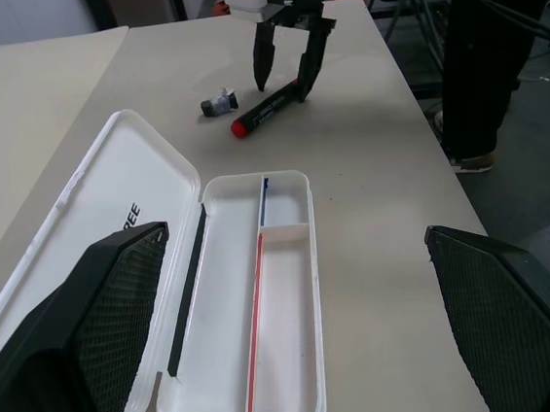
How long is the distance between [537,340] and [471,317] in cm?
1.9

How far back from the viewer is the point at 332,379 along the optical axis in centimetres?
19.8

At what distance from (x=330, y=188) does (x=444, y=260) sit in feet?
0.70

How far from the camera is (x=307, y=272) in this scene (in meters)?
0.25

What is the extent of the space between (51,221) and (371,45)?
0.44 m

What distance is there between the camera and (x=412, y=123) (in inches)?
14.14

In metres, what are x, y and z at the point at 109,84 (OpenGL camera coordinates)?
(-0.227, 0.168, -0.525)

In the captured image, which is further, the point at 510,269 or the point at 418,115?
the point at 418,115

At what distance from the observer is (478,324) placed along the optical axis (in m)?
0.08

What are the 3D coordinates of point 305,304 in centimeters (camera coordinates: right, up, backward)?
(1.8, -6.0, -23.3)

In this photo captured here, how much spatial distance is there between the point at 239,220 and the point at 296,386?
5.24 inches

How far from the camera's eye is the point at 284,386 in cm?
19.8

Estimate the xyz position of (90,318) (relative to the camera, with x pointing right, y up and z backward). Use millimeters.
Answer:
(-30, -18, -61)

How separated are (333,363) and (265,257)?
0.284ft

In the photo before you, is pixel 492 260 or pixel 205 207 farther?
pixel 205 207

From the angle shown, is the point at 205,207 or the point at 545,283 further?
the point at 205,207

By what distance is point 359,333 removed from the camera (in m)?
0.21

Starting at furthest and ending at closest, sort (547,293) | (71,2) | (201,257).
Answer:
(71,2), (201,257), (547,293)

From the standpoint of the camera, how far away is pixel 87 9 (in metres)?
0.96

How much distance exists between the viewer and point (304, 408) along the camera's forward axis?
0.621ft

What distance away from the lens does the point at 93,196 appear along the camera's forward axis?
0.21 m

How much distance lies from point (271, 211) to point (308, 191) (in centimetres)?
3.2

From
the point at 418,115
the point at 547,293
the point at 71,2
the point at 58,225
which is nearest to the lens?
the point at 547,293
